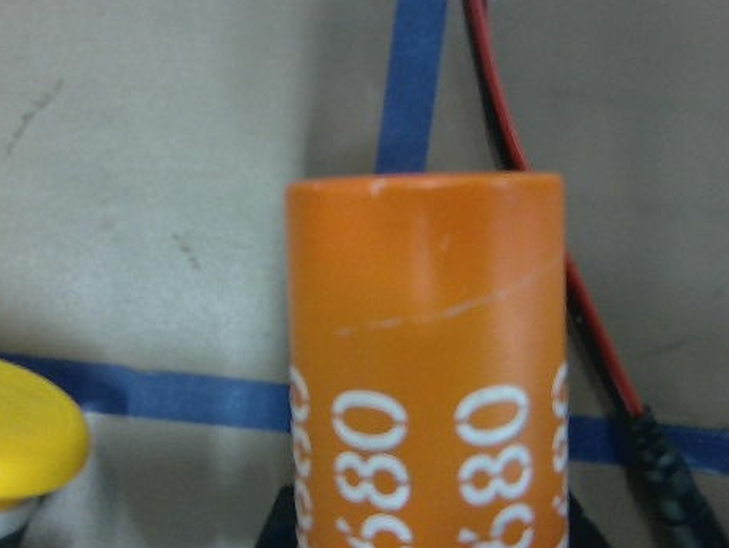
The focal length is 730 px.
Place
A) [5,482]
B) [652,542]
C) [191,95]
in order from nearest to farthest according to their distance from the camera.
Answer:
[5,482] < [191,95] < [652,542]

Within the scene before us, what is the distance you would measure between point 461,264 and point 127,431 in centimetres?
8.2

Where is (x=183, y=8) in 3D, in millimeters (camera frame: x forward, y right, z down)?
(135, -34, -49)

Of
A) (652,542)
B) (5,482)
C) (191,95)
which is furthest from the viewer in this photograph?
(652,542)

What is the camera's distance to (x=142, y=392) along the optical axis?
0.143 m

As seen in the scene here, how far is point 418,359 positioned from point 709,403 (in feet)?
0.296

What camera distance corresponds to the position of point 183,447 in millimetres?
146

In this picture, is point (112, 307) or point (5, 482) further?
point (112, 307)

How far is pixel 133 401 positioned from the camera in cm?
14.3

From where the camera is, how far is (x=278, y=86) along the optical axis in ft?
0.456

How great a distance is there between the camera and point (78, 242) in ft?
0.453

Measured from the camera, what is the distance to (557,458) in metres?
0.116

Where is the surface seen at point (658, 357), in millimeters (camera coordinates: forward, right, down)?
(156, 63, 18)

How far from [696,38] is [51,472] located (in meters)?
0.146

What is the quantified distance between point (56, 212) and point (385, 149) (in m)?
0.064

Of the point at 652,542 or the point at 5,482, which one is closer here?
the point at 5,482

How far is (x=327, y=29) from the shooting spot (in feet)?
0.455

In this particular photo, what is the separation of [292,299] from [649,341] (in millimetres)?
83

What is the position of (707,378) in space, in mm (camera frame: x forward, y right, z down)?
(158, 74, 22)

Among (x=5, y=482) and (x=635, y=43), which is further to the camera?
(x=635, y=43)

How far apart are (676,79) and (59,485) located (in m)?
0.139

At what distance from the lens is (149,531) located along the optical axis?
0.483 feet

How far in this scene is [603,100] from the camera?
148mm
